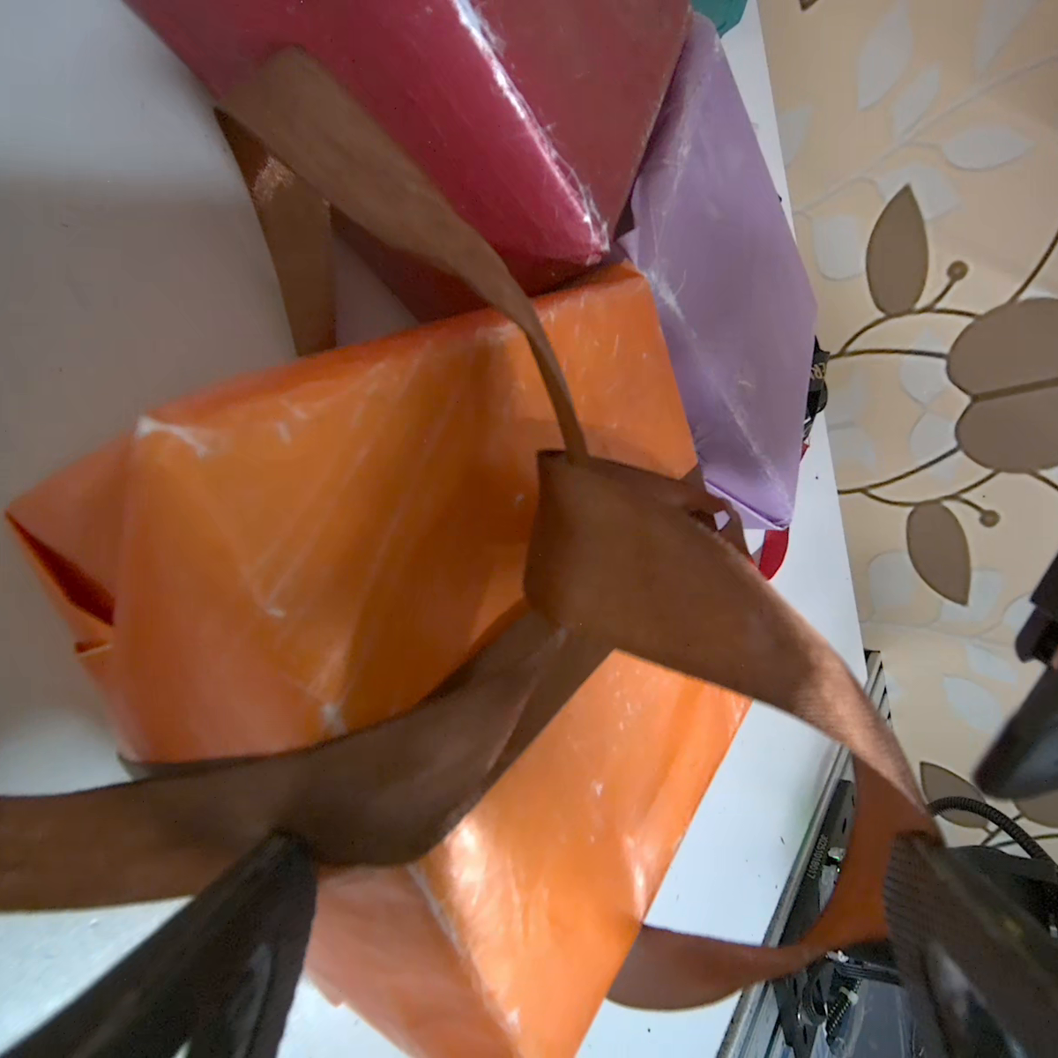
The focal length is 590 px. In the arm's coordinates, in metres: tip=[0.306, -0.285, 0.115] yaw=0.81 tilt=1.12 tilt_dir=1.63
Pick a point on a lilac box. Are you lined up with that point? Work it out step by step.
Lilac box: pixel (726, 302)
Where the gripper would land if it went straight down: (505, 844)
Error right in the picture ≈ 0.089 m
Error up in the picture ≈ 0.148 m
Picture right, in the arm's axes = (cos(yaw), sin(yaw)) = (cos(0.81), sin(0.81)) = (0.689, 0.724)
Picture up, in the arm's axes = (-sin(yaw), cos(yaw)) = (-0.724, 0.689)
Move = error right · picture right + error up · picture up = 0.089 · (0.689, 0.724) + 0.148 · (-0.724, 0.689) = (-0.046, 0.166) m
New position = tip + move = (0.306, -0.285) + (-0.046, 0.166) = (0.260, -0.119) m
Distance to move = √((-0.046)² + 0.166²) = 0.172 m
Lined up (within 0.02 m)? 0.172 ≥ 0.02, so no
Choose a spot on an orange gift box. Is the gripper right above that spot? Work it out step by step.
Orange gift box: pixel (305, 549)
Where the gripper would land if it went straight down: (505, 844)
Error right in the picture ≈ -0.043 m
Error up in the picture ≈ 0.043 m
Picture right, in the arm's axes = (cos(yaw), sin(yaw)) = (cos(0.81), sin(0.81)) = (0.689, 0.724)
Picture up, in the arm's axes = (-sin(yaw), cos(yaw)) = (-0.724, 0.689)
Move = error right · picture right + error up · picture up = -0.043 · (0.689, 0.724) + 0.043 · (-0.724, 0.689) = (-0.061, -0.002) m
New position = tip + move = (0.306, -0.285) + (-0.061, -0.002) = (0.245, -0.287) m
Distance to move = √((-0.061)² + (-0.002)²) = 0.061 m
Lined up (within 0.02 m)? 0.061 ≥ 0.02, so no
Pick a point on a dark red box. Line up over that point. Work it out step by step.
Dark red box: pixel (471, 120)
Where the gripper would land if it went straight down: (505, 844)
Error right in the picture ≈ -0.013 m
Error up in the picture ≈ 0.143 m
Picture right, in the arm's axes = (cos(yaw), sin(yaw)) = (cos(0.81), sin(0.81)) = (0.689, 0.724)
Picture up, in the arm's axes = (-sin(yaw), cos(yaw)) = (-0.724, 0.689)
Move = error right · picture right + error up · picture up = -0.013 · (0.689, 0.724) + 0.143 · (-0.724, 0.689) = (-0.112, 0.089) m
New position = tip + move = (0.306, -0.285) + (-0.112, 0.089) = (0.194, -0.196) m
Distance to move = √((-0.112)² + 0.089²) = 0.143 m
Lined up to begin with (within 0.02 m)? 0.143 ≥ 0.02, so no
